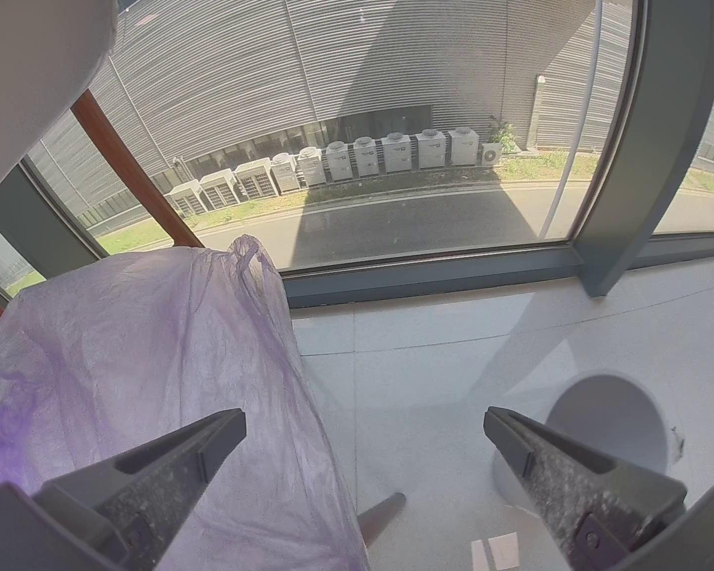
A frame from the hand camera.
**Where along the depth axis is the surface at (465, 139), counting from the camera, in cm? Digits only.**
42.3

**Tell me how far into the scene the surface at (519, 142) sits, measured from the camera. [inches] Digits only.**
16.4

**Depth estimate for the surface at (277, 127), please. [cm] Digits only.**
41.2

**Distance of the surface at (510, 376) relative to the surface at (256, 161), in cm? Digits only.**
68.3

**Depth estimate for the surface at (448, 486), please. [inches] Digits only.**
15.2

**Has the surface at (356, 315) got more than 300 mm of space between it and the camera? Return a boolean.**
true

